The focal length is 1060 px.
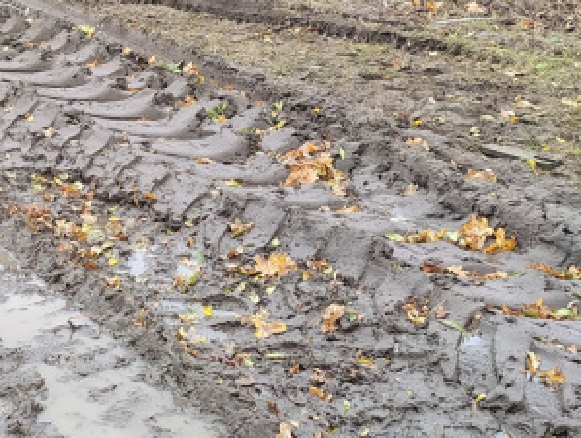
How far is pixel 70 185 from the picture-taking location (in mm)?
5352

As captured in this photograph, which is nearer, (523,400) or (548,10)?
(523,400)

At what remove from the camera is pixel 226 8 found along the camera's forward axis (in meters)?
8.25

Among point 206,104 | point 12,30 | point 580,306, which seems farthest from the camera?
point 12,30

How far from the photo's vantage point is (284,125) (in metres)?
5.95

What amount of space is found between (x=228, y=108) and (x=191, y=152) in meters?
0.69

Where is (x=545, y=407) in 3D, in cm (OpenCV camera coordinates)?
(83, 62, 365)

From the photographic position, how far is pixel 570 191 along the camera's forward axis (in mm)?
5055

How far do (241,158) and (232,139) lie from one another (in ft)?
0.73

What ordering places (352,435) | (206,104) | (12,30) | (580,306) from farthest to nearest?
(12,30) → (206,104) → (580,306) → (352,435)

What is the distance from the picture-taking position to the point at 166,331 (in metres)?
4.09

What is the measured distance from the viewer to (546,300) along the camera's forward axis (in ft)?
13.9

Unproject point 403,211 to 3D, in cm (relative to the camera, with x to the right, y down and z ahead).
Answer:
(52, -4, 499)

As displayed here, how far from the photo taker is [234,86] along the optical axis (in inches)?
257

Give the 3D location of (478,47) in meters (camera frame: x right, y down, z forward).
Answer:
(1.29, -1.18, 7.38)

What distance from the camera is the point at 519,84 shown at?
6.66 metres

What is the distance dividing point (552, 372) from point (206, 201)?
1.95m

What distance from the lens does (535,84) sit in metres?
6.67

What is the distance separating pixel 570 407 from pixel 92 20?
5.23 metres

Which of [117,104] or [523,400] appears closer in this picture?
[523,400]

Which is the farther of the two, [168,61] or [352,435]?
[168,61]

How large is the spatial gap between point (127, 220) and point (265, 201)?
66 centimetres

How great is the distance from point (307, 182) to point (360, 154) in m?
0.41
